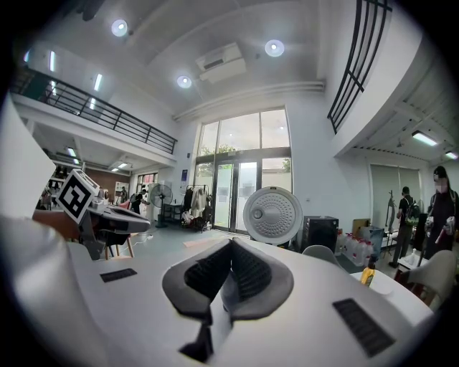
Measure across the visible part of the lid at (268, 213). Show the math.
Actual size ≈ 29.8 cm
Edge pixels: (243, 208), (301, 221)
Size in the image = sqrt((301 - 243)^2 + (221 - 208)^2) = 59 px
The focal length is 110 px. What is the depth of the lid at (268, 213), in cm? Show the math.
Depth = focal length * actual size / size in the image = 110 * 29.8 / 59 = 55.6 cm
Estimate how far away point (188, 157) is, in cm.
495.9
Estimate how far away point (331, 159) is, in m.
2.706
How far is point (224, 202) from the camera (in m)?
4.279
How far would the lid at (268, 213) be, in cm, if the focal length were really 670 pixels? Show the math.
Depth = focal length * actual size / size in the image = 670 * 29.8 / 59 = 338.4 cm
